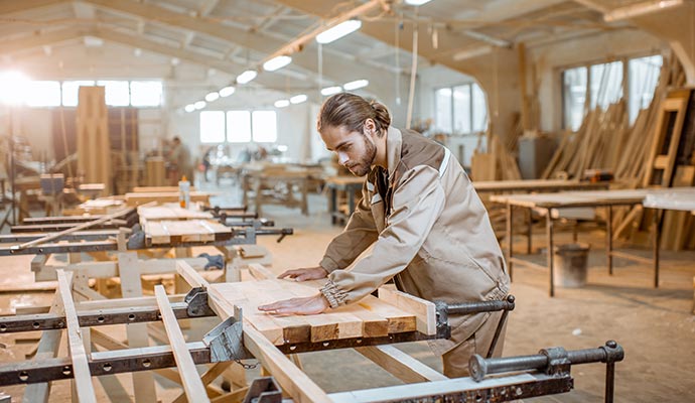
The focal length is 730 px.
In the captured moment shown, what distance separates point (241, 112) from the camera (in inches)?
1102

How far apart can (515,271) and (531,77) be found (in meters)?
6.68

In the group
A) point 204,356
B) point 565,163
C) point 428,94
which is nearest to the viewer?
point 204,356

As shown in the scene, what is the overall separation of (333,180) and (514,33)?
4.67 metres

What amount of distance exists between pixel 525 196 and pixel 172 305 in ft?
15.9

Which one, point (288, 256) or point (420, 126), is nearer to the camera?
point (288, 256)

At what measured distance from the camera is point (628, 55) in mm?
11102

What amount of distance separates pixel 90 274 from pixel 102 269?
0.27 feet

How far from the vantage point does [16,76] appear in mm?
11250

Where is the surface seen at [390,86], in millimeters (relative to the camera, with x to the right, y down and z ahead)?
(969, -2611, 16516)

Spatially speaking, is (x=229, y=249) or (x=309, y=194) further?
(x=309, y=194)

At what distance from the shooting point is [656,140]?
8719mm

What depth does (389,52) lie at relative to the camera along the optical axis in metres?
15.4

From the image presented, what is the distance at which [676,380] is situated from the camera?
4.00m

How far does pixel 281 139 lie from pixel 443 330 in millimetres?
26915

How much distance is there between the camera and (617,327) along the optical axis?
5086 mm

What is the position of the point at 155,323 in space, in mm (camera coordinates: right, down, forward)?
(-1168, 745, 4441)

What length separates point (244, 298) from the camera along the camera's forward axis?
220cm

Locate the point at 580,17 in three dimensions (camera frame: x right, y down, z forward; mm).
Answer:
(3658, -2884, 11445)

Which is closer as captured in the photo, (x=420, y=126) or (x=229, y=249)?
(x=229, y=249)

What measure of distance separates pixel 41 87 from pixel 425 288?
2388 cm

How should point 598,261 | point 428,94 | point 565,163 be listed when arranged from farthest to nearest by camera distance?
point 428,94
point 565,163
point 598,261

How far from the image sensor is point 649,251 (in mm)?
8297
